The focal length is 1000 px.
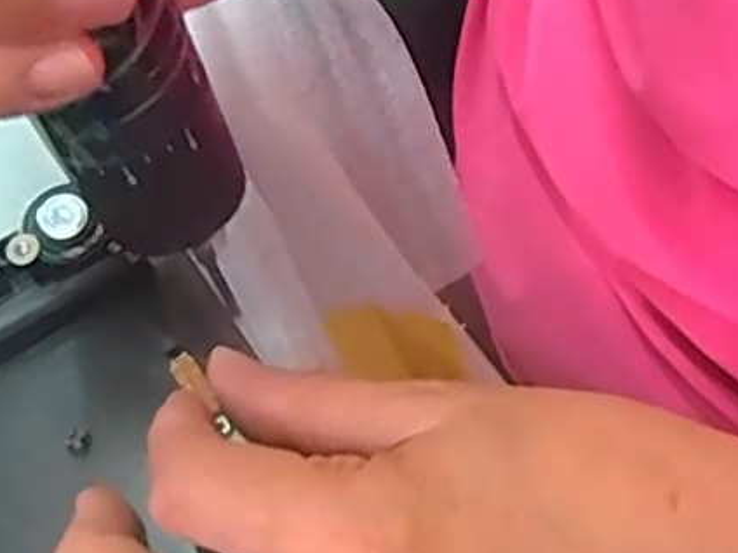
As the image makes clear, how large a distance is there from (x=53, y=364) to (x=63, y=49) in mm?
121

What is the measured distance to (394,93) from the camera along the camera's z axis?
30.6 centimetres

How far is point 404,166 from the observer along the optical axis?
30.5cm

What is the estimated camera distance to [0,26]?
147mm

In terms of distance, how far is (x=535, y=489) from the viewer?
184 millimetres

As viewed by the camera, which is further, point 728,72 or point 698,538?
point 728,72

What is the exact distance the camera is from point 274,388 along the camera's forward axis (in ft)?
0.757

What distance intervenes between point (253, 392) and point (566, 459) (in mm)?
78

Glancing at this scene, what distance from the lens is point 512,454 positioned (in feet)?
0.619

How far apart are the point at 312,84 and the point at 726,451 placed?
0.162 m

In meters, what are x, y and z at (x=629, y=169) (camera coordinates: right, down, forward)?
(0.076, -0.031, 0.291)

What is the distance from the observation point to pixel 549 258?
33.6cm

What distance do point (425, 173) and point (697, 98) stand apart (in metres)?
0.095

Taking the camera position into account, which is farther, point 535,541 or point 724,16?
point 724,16

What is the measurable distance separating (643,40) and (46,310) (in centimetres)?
16.3

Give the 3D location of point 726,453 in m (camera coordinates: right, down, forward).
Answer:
(0.069, 0.034, 0.195)

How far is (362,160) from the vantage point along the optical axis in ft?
0.989

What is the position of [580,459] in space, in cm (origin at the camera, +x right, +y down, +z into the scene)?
(4.0, 3.4, 18.8)

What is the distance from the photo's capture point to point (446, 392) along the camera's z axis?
0.698 ft

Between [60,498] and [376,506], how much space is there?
0.101 m
